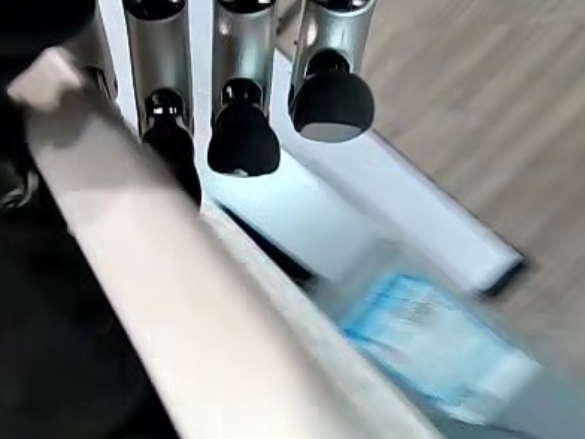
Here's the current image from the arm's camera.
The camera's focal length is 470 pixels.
The distance from the camera to the point at column 352, row 48 is 12.5 centimetres.
Measured from the camera, the point at column 15, row 211 is 12.3 centimetres away.
When the point at column 345, row 17 and the point at column 191, row 406 are compared by distance to the camera, the closer is the point at column 191, row 406.
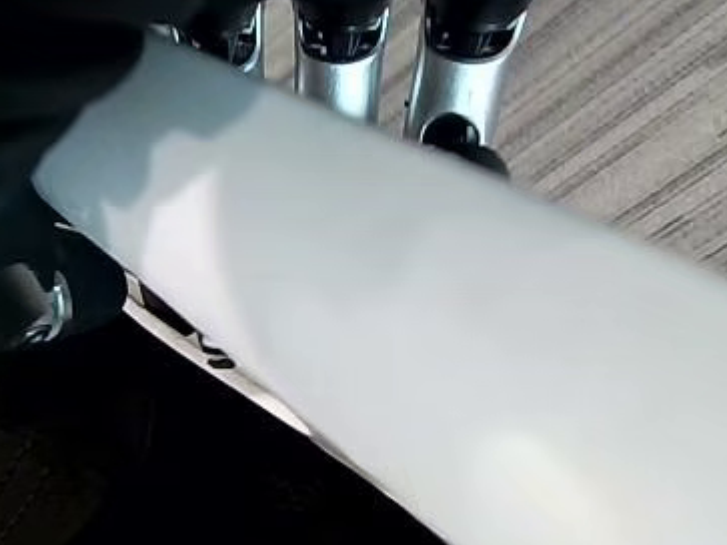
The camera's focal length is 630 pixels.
The distance from the camera to the point at column 145, row 105 is 7.8 centimetres.
Measured from the camera, the point at column 193, row 85 is 7.8 centimetres away.
